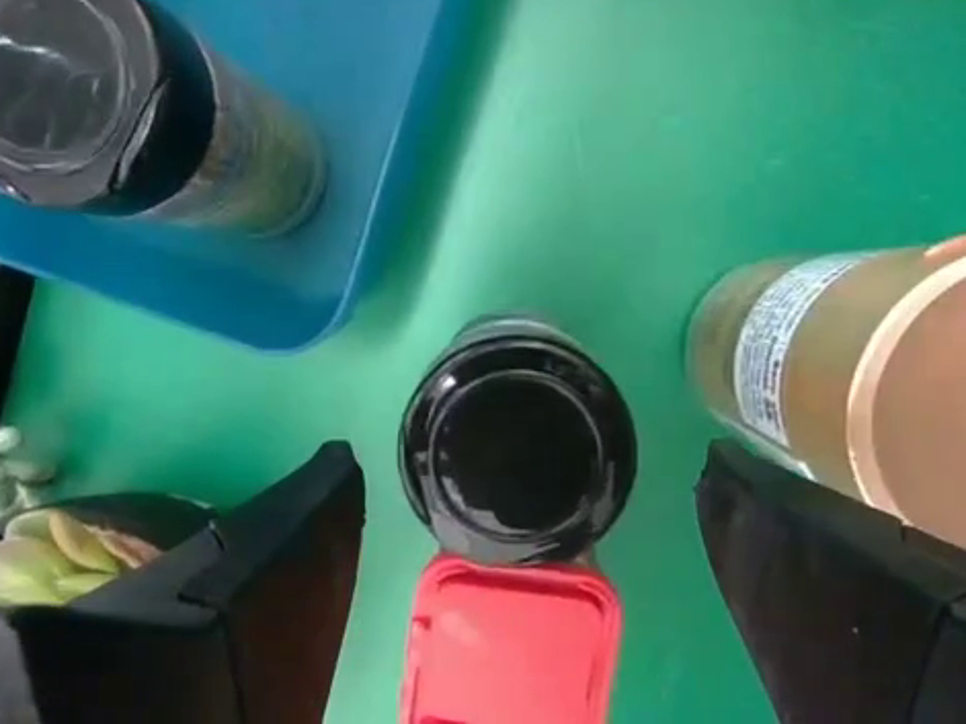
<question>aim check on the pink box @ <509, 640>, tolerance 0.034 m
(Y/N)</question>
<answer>N.</answer>
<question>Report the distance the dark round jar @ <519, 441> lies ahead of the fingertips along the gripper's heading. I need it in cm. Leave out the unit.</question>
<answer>1.3</answer>
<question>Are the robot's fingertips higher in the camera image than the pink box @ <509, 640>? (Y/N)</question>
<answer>Y.</answer>
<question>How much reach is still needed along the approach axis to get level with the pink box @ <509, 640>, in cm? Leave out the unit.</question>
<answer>2.3</answer>
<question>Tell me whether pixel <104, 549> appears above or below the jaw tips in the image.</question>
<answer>Below.</answer>
